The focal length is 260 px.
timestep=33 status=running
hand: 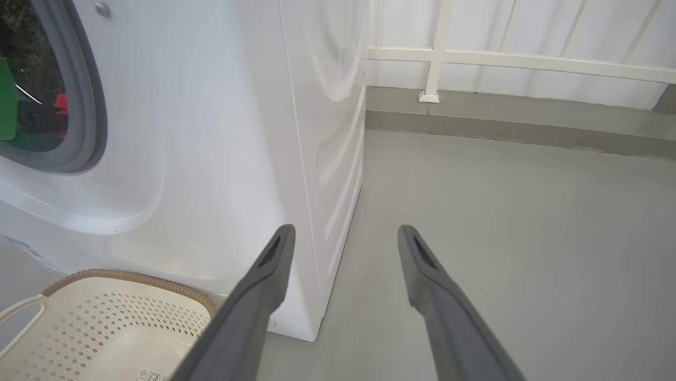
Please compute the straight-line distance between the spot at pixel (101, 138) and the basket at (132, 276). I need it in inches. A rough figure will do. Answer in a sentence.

The real-world distance between the spot at pixel (101, 138) and the basket at (132, 276) is approximately 9 in.

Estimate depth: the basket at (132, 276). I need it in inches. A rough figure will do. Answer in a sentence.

Looking through the camera, the basket at (132, 276) is about 14 in away.

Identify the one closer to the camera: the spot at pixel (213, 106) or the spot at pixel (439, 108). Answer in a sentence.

When the spot at pixel (213, 106) and the spot at pixel (439, 108) are compared by distance to the camera, the closer is the spot at pixel (213, 106).

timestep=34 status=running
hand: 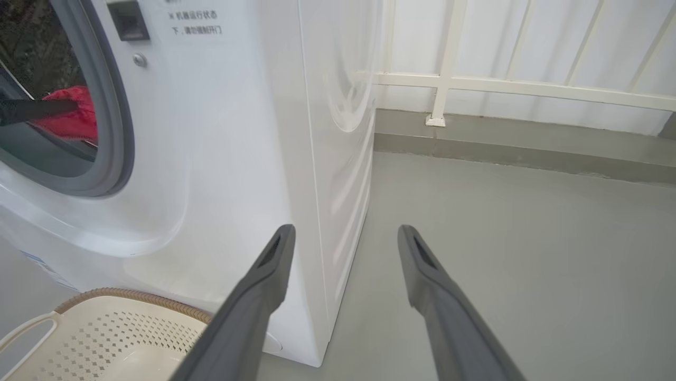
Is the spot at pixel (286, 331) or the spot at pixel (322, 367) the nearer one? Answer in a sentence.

Between the spot at pixel (286, 331) and the spot at pixel (322, 367), the one more in the foreground is the spot at pixel (286, 331).

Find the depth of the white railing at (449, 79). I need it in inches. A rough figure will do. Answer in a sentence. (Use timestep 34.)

Measured from the camera, the white railing at (449, 79) is 37 in away.

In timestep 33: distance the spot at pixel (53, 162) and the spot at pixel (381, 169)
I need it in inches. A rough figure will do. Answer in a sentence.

Taking depth into account, the spot at pixel (53, 162) and the spot at pixel (381, 169) are 28 in apart.

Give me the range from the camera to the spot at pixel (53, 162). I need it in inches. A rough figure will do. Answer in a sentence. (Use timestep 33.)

From the lens, the spot at pixel (53, 162) is about 11 in away.

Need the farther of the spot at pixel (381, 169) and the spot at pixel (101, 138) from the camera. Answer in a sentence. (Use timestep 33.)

Comparing how far the spot at pixel (381, 169) and the spot at pixel (101, 138) are from the camera, the farther is the spot at pixel (381, 169).

